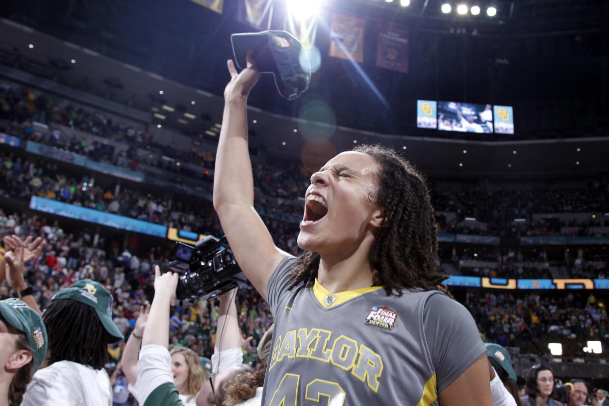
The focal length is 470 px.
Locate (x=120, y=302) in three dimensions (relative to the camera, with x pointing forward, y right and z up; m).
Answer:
(12.23, -4.82, -2.61)

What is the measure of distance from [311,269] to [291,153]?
1046 inches

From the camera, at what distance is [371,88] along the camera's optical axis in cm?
2703

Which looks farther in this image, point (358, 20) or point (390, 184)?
point (358, 20)

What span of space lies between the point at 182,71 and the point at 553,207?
70.3 feet

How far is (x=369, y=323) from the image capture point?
121 centimetres

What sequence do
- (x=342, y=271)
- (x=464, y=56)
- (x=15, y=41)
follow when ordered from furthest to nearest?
(x=464, y=56), (x=15, y=41), (x=342, y=271)

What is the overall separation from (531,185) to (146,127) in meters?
22.4

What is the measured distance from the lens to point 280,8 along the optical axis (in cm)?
1791

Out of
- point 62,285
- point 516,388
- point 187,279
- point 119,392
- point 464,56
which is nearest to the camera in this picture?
point 187,279

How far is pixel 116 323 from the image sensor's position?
9.35 metres

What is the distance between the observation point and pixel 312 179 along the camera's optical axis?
4.96ft

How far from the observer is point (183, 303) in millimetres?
2520

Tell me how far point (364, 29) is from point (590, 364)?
16.9 metres

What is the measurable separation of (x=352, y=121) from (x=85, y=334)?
23.8 metres

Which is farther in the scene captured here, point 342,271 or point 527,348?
point 527,348

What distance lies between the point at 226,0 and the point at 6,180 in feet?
42.6

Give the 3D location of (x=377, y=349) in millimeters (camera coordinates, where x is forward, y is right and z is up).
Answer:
(1158, 182, -364)

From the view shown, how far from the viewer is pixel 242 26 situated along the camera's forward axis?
73.5 feet

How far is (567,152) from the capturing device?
2492 cm

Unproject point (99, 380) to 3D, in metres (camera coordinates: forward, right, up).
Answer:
(2.27, -1.00, -0.87)

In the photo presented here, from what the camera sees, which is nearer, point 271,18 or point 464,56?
point 271,18

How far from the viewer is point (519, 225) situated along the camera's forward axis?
25.5m
